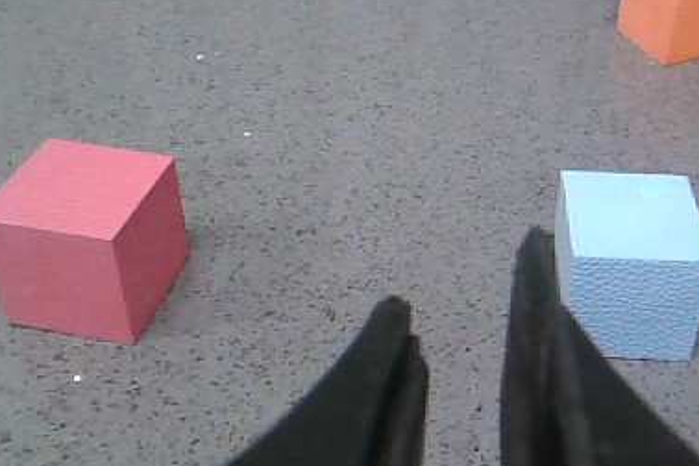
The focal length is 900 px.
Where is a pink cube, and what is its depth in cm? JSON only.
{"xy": [84, 226], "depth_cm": 37.0}
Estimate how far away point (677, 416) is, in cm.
38.1
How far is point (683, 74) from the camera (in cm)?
62.4
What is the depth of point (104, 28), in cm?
63.6
